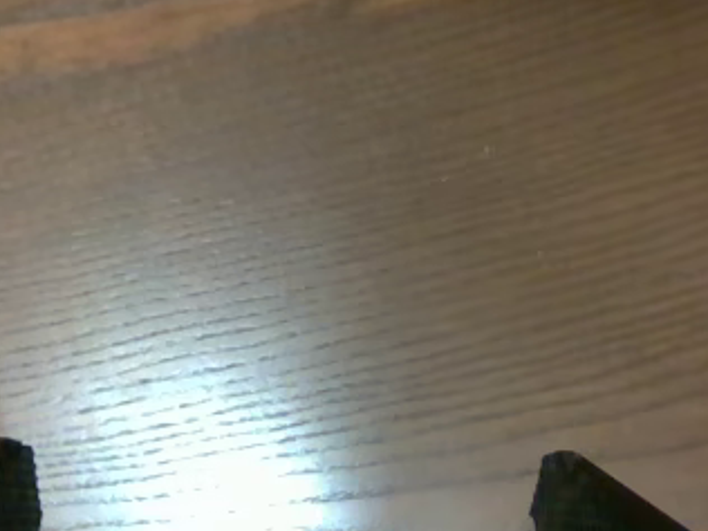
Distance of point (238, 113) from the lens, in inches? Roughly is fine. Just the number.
9

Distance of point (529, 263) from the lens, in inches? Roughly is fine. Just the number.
10

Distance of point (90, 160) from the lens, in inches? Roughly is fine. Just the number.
9

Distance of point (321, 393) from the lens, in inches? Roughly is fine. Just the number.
10

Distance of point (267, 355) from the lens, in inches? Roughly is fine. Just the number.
10

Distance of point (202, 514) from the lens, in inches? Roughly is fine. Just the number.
10

